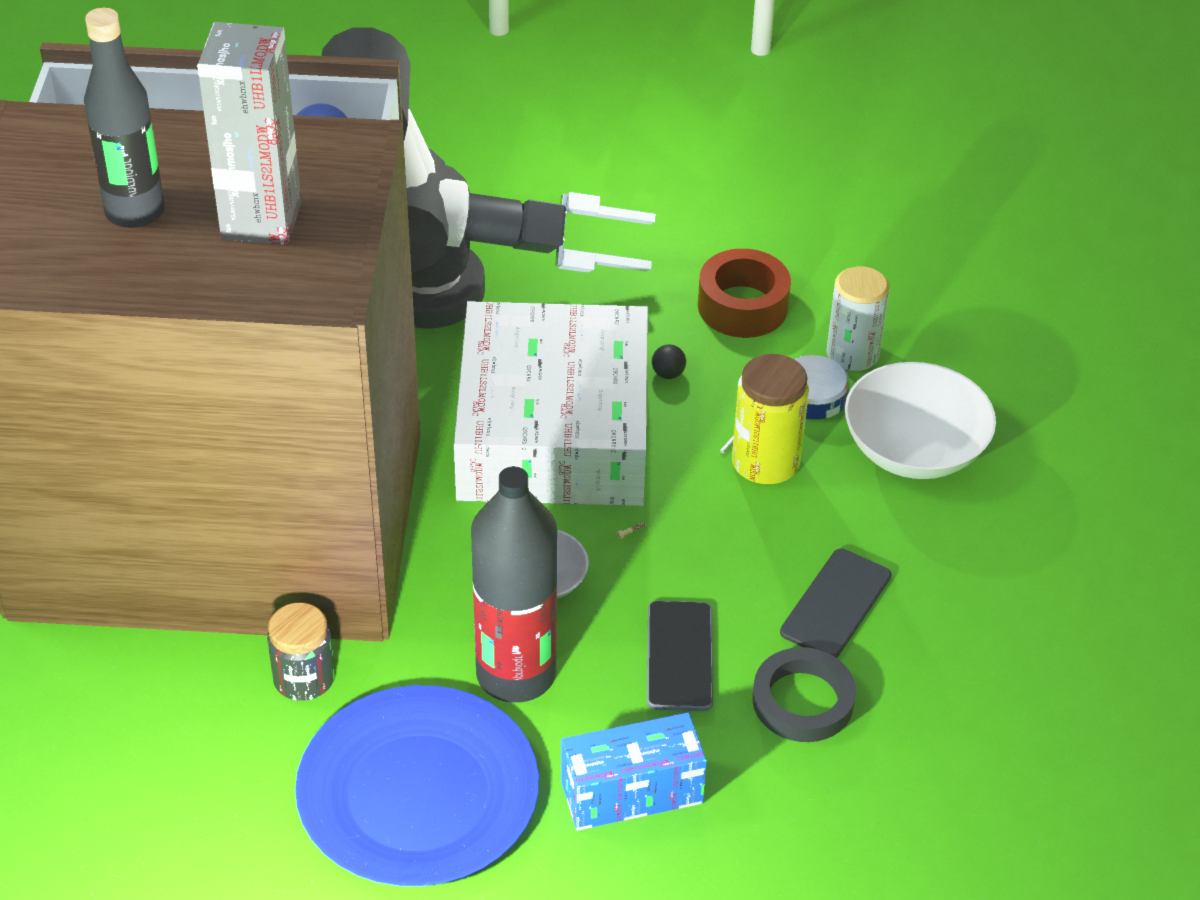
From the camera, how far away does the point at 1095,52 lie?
3259mm

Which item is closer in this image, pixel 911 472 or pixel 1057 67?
pixel 911 472

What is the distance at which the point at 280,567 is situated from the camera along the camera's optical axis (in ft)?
7.892

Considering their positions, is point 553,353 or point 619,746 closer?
point 619,746

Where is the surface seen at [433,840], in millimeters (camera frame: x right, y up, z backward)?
(-170, -400, -2306)

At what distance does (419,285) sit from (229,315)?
2.161 feet

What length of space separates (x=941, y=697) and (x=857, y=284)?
54.7 centimetres

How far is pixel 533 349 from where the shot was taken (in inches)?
105.32

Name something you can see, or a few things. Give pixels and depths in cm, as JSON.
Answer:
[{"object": "bowl", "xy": [919, 419], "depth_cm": 273.2}]

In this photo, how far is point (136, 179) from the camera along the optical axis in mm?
2195

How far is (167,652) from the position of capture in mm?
2472

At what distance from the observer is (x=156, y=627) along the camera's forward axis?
249.2cm

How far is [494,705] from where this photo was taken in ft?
7.975

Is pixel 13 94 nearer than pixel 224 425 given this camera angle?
No

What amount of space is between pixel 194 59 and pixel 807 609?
908 millimetres

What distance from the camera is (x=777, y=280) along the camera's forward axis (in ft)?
9.309

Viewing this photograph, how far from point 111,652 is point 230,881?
334mm

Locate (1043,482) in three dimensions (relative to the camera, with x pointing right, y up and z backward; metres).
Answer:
(0.526, -0.039, -2.672)
